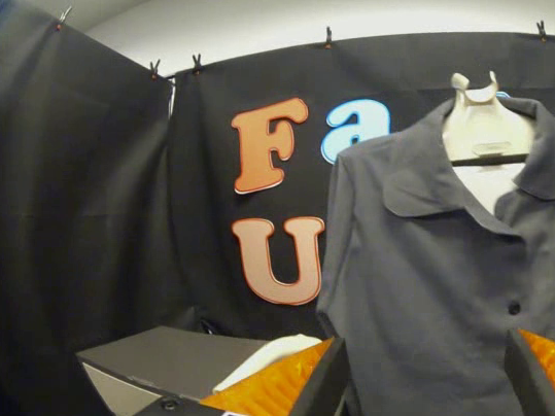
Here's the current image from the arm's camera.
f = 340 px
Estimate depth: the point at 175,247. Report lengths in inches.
51.7
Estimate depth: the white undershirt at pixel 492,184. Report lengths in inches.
12.5
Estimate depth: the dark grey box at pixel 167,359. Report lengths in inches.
23.4
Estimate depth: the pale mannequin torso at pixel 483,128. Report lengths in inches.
13.9
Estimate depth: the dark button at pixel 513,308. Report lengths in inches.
11.0
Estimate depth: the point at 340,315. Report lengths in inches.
13.7
